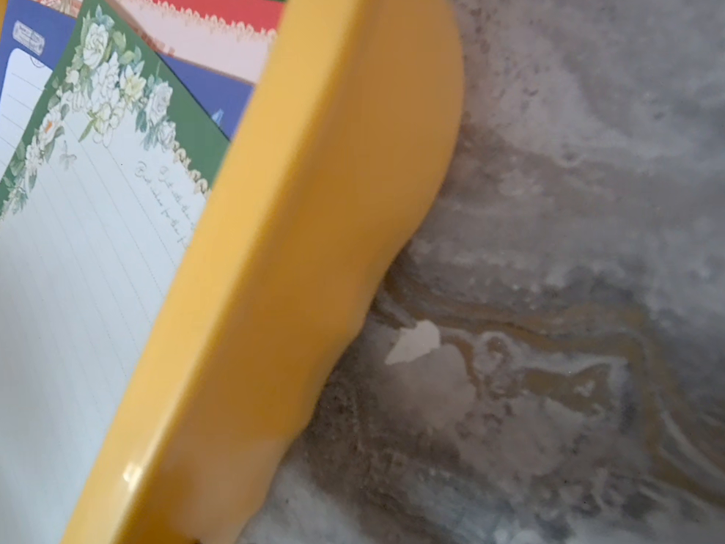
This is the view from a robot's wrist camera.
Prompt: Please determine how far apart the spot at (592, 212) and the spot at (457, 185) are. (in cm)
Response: ~2.4 centimetres

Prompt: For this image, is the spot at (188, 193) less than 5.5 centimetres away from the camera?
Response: no

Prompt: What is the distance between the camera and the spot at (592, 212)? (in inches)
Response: ~4.0 inches

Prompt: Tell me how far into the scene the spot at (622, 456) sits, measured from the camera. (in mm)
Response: ~95 millimetres

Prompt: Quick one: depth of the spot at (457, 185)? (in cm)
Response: ~11.4 centimetres

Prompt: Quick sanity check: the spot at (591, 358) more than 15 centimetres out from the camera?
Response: no

